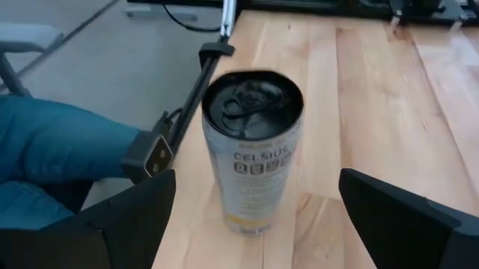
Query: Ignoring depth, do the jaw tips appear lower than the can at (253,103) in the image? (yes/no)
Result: yes
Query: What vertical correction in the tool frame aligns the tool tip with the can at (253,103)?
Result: 0.026 m up
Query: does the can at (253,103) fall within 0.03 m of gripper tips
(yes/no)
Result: no
